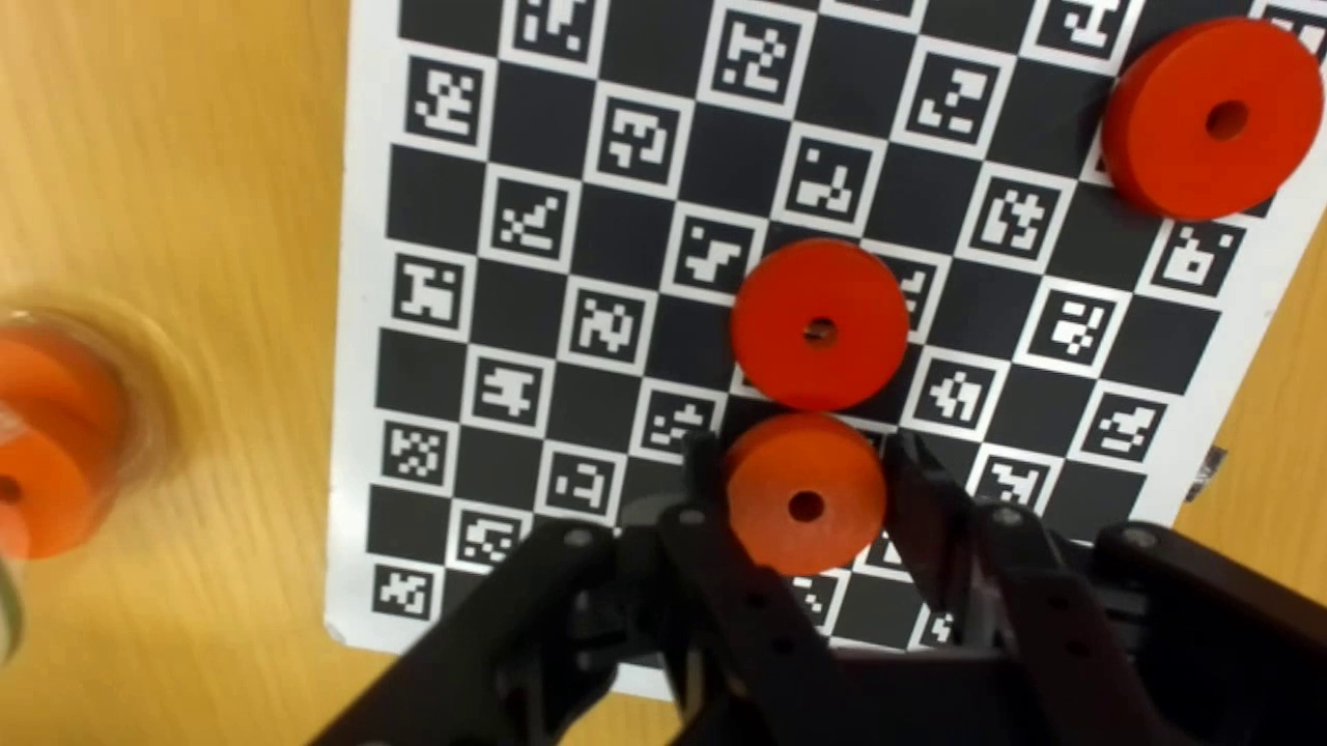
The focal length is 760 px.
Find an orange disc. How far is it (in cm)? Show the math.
Location: (803, 469)
Edge pixels: (795, 414), (817, 573)
Apparent size = sqrt((817 - 795)^2 + (573 - 414)^2) = 161 px
Actual size: about 3.5 cm
Depth = focal length * actual size / apparent size = 760 * 3.5 / 161 = 16.5 cm
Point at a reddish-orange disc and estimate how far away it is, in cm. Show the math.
Location: (822, 309)
Edge pixels: (731, 324), (908, 324)
Apparent size = 908 - 731 = 177 px
Actual size: about 3.6 cm
Depth = focal length * actual size / apparent size = 760 * 3.6 / 177 = 15.5 cm
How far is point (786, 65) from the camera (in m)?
0.150
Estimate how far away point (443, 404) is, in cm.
17.6
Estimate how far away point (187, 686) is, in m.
0.210
